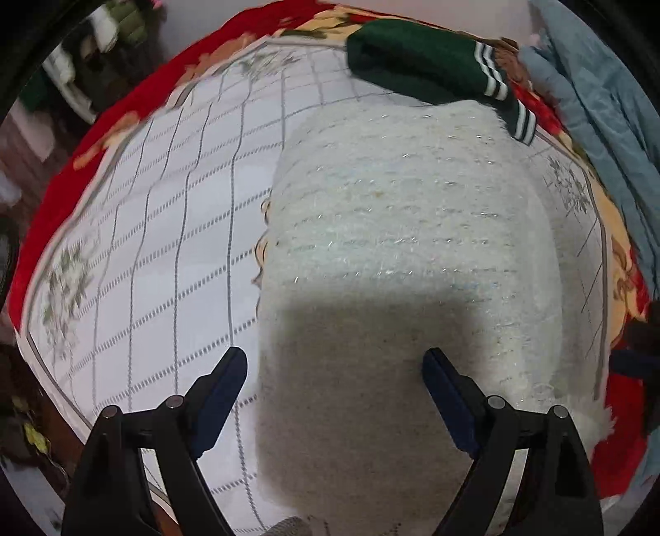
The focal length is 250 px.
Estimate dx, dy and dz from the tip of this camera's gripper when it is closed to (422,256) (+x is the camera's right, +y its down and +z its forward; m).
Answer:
(0.046, -0.047, -0.007)

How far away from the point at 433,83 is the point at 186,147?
36.5cm

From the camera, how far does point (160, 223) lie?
0.22 meters

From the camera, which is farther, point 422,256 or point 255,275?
point 255,275

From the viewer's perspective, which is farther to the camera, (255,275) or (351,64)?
(351,64)

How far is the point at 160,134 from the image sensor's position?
0.26 m

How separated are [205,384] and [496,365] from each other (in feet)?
0.45

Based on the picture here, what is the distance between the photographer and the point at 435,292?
0.12m

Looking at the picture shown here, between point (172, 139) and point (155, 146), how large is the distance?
3.0 centimetres

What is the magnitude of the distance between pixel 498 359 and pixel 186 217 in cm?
28.5

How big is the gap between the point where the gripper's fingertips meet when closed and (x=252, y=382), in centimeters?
9.1

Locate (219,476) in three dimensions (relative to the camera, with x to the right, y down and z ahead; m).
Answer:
(-0.093, 0.162, 0.142)

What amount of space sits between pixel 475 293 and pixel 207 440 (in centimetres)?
13.8

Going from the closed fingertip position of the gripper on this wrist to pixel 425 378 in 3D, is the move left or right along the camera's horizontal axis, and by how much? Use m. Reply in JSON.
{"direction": "right", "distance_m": 0.044}

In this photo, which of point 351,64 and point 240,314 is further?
point 351,64

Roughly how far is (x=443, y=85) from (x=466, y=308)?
354mm

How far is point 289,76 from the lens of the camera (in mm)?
313

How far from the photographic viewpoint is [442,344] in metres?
0.11

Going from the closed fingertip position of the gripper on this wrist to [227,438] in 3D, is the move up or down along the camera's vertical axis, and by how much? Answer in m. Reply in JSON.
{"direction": "down", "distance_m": 0.091}

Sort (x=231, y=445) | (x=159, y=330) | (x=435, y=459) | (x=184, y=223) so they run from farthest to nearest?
(x=184, y=223) > (x=159, y=330) > (x=231, y=445) > (x=435, y=459)

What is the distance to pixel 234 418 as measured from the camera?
163 mm

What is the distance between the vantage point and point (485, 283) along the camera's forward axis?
117mm

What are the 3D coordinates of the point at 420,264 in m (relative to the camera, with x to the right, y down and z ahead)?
(0.045, -0.008, 0.123)

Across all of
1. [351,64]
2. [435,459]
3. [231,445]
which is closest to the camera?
[435,459]

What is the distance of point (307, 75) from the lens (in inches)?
12.41

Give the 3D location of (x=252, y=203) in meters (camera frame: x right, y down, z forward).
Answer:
(-0.079, -0.074, 0.228)

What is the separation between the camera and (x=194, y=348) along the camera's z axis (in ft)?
0.60
